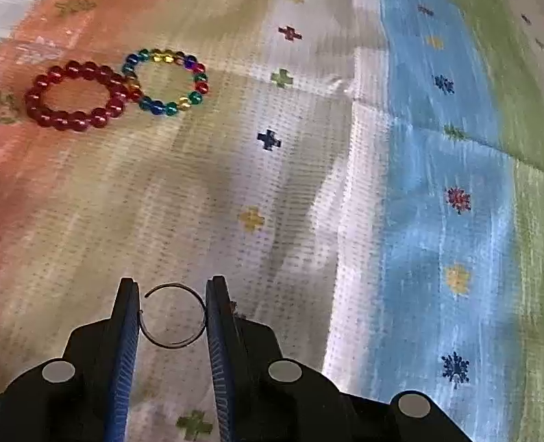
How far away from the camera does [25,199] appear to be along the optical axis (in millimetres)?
219

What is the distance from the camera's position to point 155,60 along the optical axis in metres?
0.29

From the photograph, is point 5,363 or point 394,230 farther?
point 394,230

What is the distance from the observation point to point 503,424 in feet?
0.70

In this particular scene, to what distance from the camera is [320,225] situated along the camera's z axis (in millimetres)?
247

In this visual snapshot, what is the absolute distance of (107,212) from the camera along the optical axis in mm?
227

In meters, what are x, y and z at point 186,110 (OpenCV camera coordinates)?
(-0.056, -0.074, 0.272)

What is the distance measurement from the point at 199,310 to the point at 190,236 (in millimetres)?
42

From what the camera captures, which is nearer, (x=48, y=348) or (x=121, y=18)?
(x=48, y=348)

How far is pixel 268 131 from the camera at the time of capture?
274mm

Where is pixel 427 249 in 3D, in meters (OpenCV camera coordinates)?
(0.101, 0.019, 0.259)

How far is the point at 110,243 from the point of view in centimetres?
21.8

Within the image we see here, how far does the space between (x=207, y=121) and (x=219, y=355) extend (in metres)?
0.20

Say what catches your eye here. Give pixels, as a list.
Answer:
- thin wire hoop (174, 317)

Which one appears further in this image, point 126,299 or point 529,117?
point 529,117

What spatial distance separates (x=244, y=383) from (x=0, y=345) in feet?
0.54

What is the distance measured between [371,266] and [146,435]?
0.503ft

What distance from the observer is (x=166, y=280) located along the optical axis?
0.709ft
